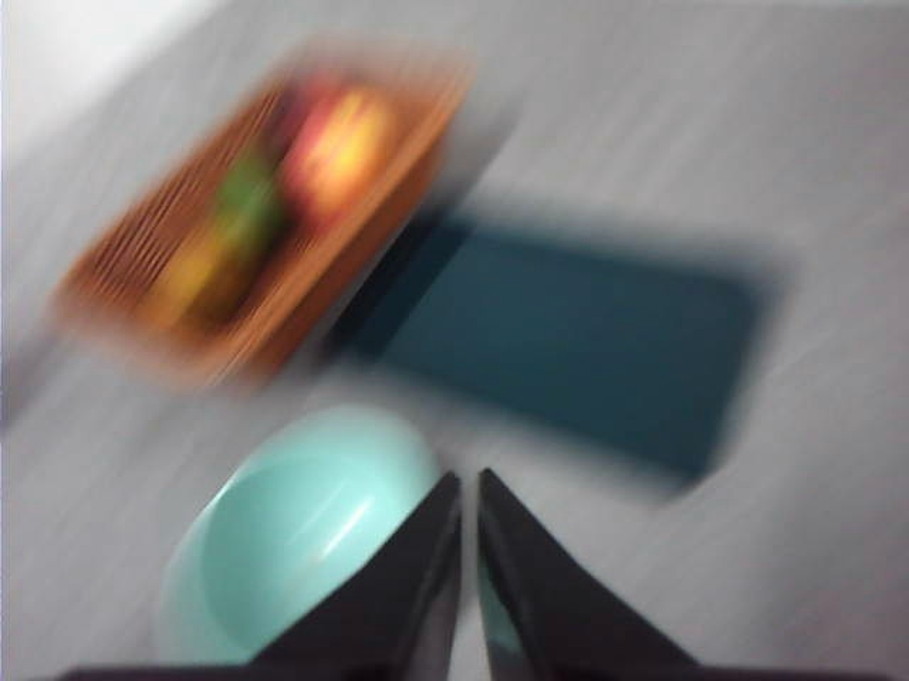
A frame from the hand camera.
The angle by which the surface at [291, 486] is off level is 67 degrees.
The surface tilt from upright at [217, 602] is 23 degrees.
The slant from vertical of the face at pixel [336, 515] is 36 degrees.
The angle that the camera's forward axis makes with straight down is 40 degrees.
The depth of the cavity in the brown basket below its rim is 5.4 centimetres.
